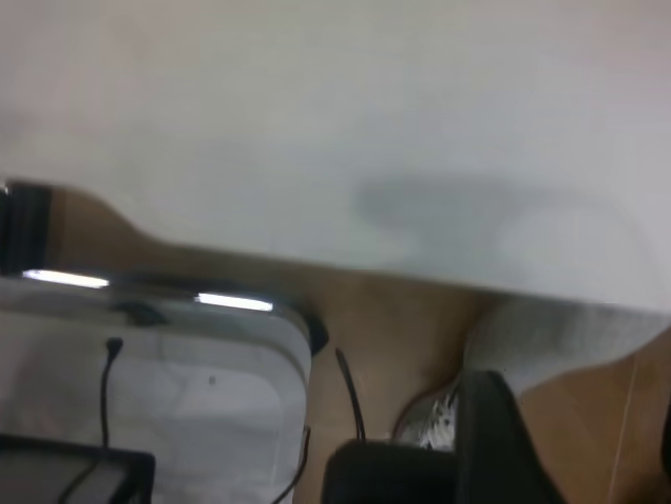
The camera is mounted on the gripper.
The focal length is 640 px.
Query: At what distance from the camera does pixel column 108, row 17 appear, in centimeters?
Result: 37.0
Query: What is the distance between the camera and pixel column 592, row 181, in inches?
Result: 15.0
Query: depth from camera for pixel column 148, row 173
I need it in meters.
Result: 0.376
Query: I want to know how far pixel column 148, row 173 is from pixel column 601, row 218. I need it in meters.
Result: 0.268
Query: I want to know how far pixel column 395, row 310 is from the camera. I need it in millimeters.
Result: 1183
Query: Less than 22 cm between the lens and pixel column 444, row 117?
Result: no
